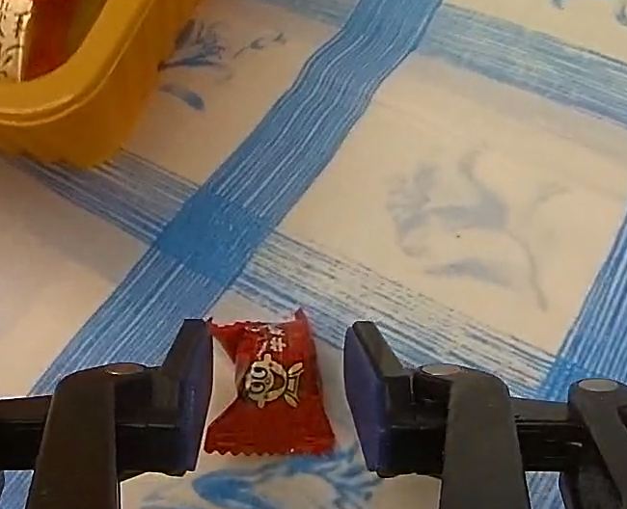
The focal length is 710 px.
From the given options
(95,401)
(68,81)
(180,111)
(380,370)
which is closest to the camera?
(95,401)

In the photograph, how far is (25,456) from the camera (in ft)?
0.287

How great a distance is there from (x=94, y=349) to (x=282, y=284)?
5.5 centimetres

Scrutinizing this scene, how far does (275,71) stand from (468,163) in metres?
0.076

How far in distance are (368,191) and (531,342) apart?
0.217ft

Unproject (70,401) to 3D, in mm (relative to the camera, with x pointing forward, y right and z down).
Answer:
(86, -30, 19)

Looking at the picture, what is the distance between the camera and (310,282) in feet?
0.651

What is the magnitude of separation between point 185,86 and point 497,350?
140 mm

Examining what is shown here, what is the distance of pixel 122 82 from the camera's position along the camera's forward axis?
0.672 feet

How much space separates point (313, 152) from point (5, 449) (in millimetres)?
154

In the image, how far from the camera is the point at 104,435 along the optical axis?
0.079 meters

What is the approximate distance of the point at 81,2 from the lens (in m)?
0.250

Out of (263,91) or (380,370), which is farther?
(263,91)

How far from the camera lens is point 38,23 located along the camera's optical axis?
22.6 cm

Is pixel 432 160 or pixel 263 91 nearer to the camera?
pixel 432 160

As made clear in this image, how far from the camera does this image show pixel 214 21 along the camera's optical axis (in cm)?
26.2

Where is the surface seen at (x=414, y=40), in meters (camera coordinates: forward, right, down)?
(0.244, 0.036, -0.074)

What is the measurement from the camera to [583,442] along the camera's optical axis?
0.276 feet

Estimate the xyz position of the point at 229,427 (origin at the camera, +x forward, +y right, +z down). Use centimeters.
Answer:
(16.5, -1.9, 4.1)

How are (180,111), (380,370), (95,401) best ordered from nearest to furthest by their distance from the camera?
(95,401), (380,370), (180,111)

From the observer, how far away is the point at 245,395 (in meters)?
0.165

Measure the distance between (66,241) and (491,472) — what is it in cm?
17.3
